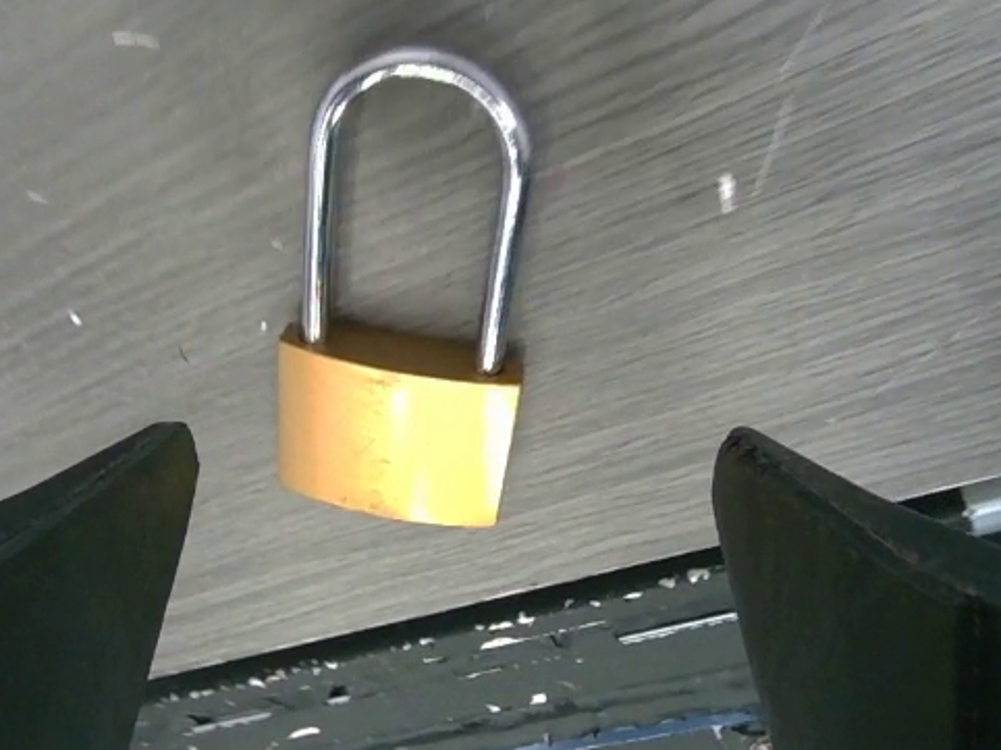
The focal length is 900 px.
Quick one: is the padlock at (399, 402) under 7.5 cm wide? Yes.
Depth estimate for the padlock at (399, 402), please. 8.1 in.
